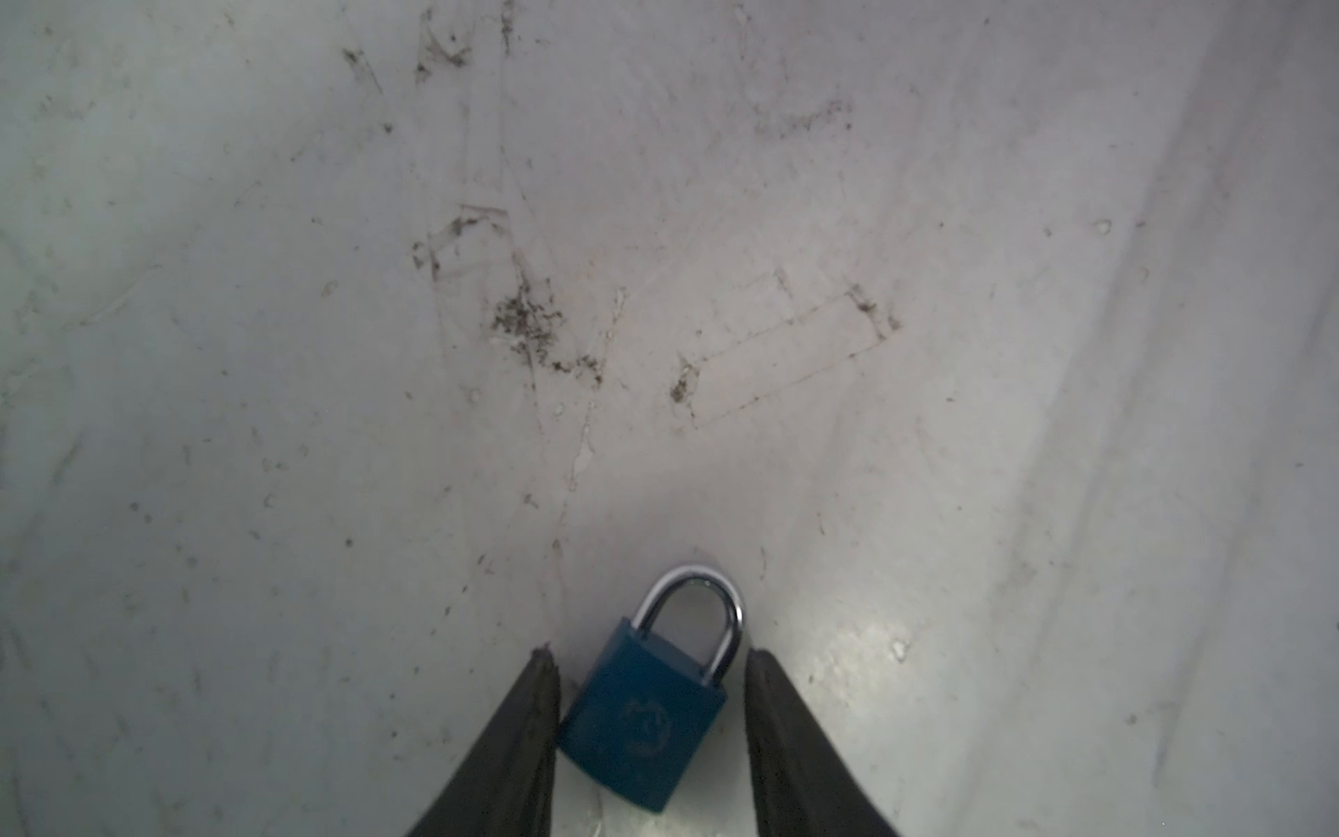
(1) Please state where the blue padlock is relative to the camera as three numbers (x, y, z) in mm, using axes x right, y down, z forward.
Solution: (-3, 55, 89)
